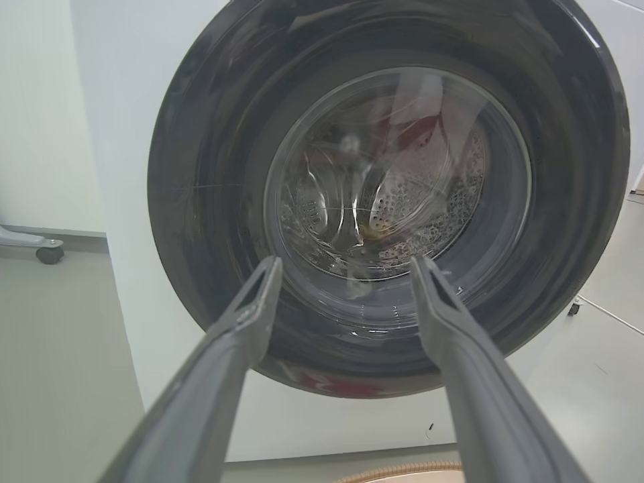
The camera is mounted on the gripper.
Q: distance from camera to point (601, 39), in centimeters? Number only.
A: 25.4
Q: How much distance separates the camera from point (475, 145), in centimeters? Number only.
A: 35.4
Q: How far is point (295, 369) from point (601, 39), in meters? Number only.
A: 0.447
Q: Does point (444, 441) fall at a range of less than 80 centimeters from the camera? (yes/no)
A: yes
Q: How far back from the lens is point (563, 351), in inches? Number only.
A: 36.6
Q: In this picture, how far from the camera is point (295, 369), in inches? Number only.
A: 16.1
